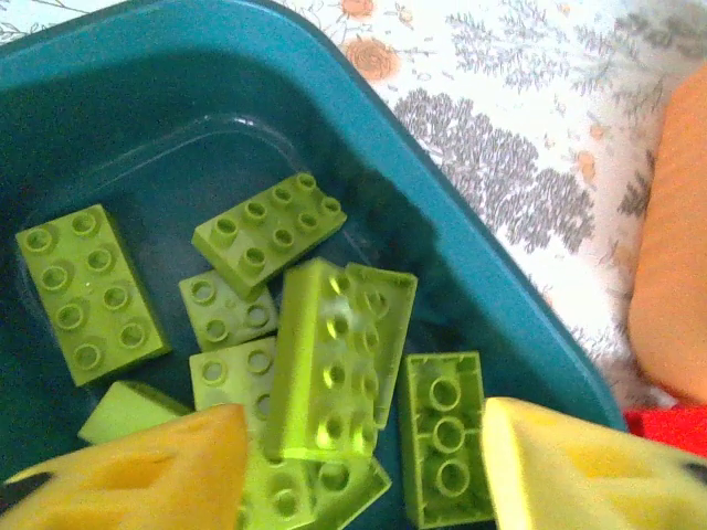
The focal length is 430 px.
Find the depth of the teal tub at pixel column 166, row 66. Report lengths in meters. Roughly is fine. Return JSON. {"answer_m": 0.17}
Pixel column 397, row 92 farther than the green bricks at pixel column 83, row 293 by in meters? Roughly is fine. Return JSON. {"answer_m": 0.08}
If I'm looking through this camera, how far away is pixel column 303, row 372 in meters? Roughly is fine. Return JSON. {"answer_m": 0.13}
Find the depth of pixel column 306, row 424. Report lengths in meters. Roughly is fine. Return JSON. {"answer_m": 0.12}
What is the true 3D distance from pixel column 306, row 424 to the teal tub at pixel column 166, row 66 in meters? Roughly is fine. Return JSON. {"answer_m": 0.14}
Estimate depth: pixel column 64, row 130. Report lengths in meters. Roughly is fine. Return JSON. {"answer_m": 0.16}
